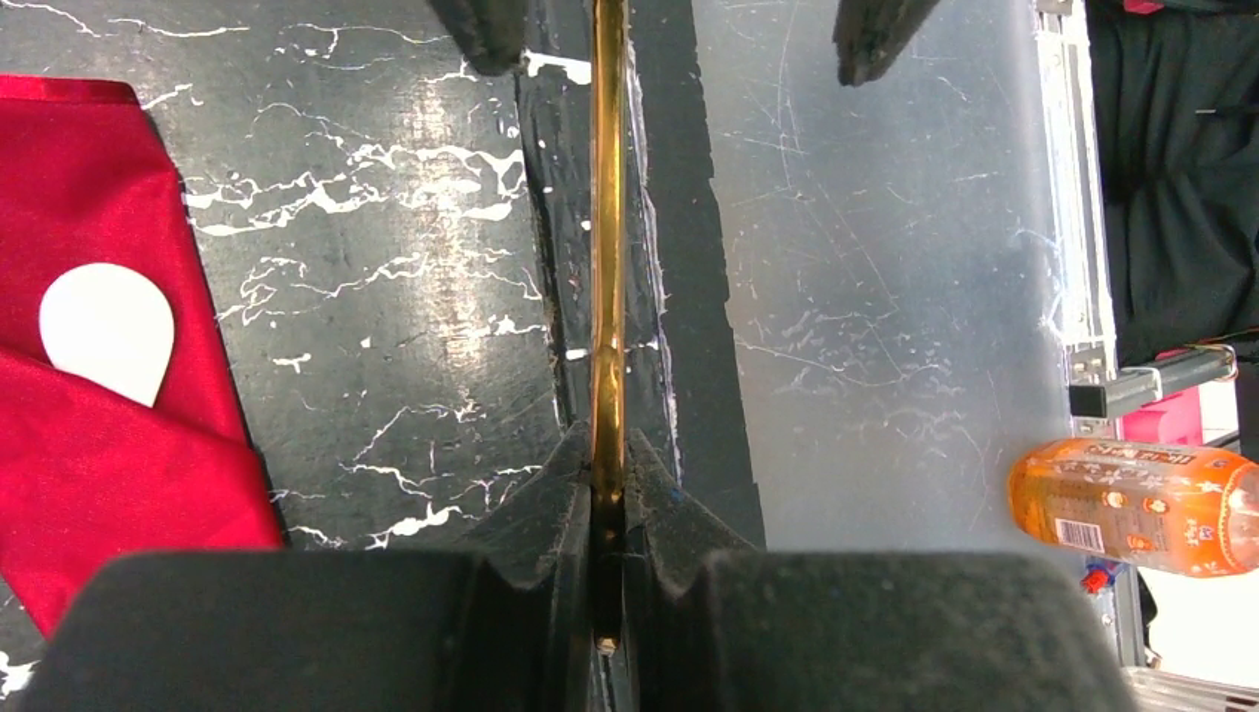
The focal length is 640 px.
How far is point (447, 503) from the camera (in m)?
0.342
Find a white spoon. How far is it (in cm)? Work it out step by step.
Location: (107, 322)
Endpoints: (86, 379), (132, 271)
Apparent size = sqrt((132 - 86)**2 + (379 - 271)**2) = 117 px
Actual size ~ 4.8 cm
Depth = focal length * actual size / apparent size = 640 * 4.8 / 117 = 26.3 cm
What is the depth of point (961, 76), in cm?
53.3
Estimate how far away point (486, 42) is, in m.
0.078
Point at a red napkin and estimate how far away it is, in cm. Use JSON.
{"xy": [128, 478], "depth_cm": 26.2}
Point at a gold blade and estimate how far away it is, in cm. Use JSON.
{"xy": [609, 470], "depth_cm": 10.7}
